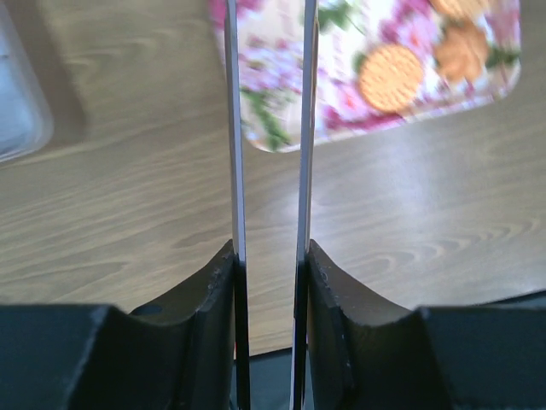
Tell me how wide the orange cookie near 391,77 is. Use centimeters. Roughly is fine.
~5 cm
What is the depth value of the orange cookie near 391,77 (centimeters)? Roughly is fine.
~25 cm
